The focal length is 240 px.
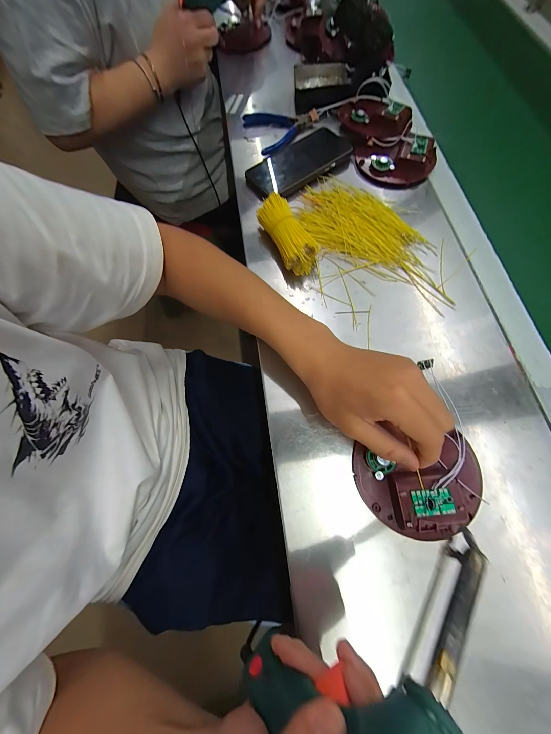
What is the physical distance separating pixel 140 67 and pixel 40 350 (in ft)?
1.888

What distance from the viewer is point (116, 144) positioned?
52.2 cm

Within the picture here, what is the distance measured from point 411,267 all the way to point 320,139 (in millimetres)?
277

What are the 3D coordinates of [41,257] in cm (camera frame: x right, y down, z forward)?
(-16.1, -7.6, 16.7)

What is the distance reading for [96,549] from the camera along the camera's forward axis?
247mm

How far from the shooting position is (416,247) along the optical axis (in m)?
0.335

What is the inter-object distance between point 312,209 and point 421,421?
1.083ft

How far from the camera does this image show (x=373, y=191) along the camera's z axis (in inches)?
14.67

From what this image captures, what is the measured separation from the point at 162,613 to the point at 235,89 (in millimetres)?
1047

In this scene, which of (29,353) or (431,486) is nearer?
(29,353)

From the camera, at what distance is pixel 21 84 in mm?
365

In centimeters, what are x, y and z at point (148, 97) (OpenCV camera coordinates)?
(-24.6, -52.0, 46.8)

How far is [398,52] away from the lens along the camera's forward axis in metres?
0.645

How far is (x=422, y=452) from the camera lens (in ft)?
0.607

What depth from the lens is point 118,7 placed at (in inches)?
15.66

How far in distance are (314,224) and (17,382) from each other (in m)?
0.366

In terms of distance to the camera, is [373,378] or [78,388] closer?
[373,378]

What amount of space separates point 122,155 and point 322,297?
0.598 meters

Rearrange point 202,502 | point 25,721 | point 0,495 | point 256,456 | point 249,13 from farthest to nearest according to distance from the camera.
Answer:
point 249,13, point 256,456, point 202,502, point 25,721, point 0,495

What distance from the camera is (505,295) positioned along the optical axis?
31.0 centimetres

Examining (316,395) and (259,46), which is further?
(259,46)

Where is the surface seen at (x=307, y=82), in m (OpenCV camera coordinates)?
(0.058, -0.513, 0.438)

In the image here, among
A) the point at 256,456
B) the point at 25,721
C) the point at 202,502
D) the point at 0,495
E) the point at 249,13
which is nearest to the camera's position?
the point at 0,495
